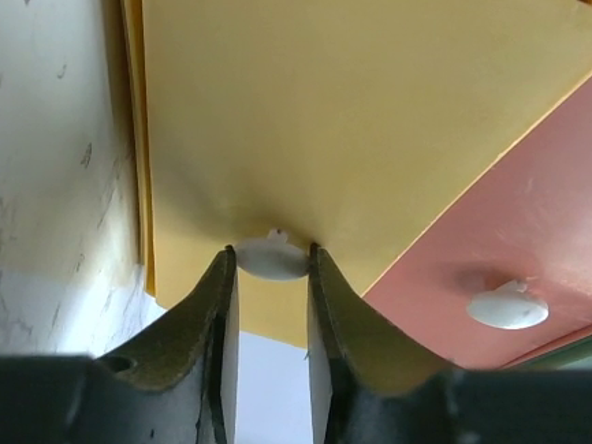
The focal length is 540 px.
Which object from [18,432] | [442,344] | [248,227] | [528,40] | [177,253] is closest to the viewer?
[18,432]

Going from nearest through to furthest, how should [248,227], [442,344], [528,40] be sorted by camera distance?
[528,40] < [248,227] < [442,344]

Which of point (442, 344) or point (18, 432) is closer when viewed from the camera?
point (18, 432)

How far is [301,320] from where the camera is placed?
0.186 m

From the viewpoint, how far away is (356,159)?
0.350 ft

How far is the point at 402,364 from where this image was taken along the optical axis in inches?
2.99

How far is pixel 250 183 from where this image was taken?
125mm

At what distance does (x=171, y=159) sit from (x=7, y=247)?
49 millimetres

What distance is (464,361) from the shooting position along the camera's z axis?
0.683 ft

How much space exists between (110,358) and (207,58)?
0.169 feet

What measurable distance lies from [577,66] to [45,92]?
78 mm

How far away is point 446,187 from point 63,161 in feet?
0.241

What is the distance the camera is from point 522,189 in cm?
11.3

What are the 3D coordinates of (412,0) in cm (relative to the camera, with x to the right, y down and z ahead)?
(1.6, -3.0, 7.2)

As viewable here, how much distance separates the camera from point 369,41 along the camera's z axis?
8.0cm

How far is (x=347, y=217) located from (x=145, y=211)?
0.067m

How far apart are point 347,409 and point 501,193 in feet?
0.229

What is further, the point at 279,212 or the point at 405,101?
the point at 279,212

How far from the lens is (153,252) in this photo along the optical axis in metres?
0.183

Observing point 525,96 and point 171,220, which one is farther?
point 171,220

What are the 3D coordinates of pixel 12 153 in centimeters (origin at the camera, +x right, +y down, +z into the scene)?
(-4.0, -1.0, 7.4)

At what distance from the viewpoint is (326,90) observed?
0.092 metres

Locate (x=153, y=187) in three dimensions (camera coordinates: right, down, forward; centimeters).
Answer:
(-3.7, -0.9, 13.9)
